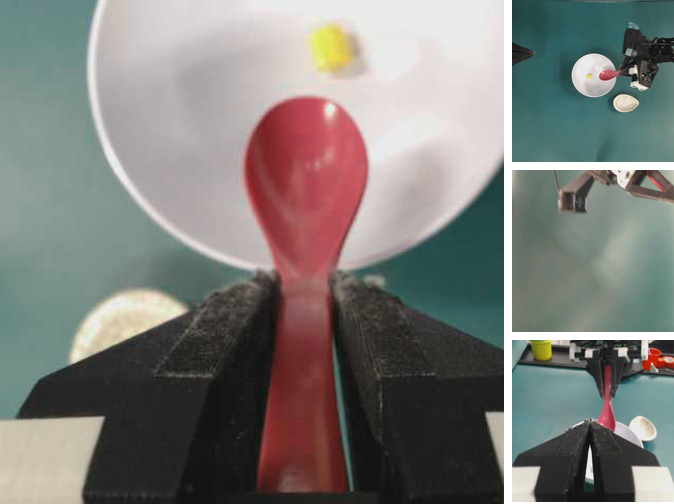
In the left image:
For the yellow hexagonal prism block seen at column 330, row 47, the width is 1.6 cm.
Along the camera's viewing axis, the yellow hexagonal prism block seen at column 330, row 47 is 27.0 cm out.
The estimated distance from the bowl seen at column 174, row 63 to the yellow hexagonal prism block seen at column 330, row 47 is 6.1 cm.
